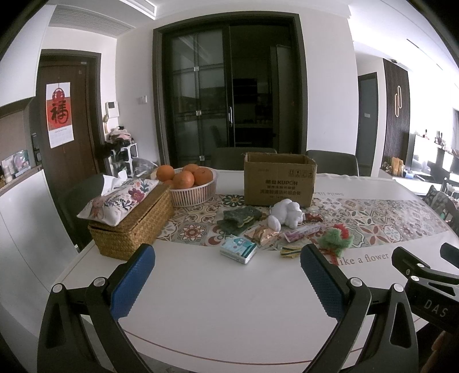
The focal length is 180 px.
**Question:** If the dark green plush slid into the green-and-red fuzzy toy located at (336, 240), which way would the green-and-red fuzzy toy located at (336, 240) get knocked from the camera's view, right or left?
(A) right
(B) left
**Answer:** A

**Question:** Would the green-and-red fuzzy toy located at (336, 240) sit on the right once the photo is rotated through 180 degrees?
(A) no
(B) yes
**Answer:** A

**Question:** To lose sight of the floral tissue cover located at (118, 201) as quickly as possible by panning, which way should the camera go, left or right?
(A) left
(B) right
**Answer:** B

